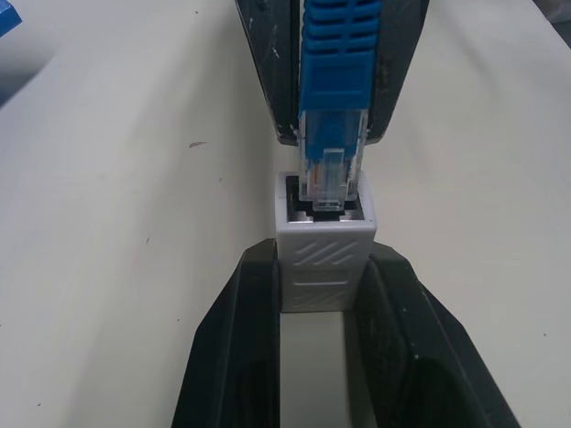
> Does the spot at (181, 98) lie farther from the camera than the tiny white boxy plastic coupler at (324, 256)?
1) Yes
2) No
1
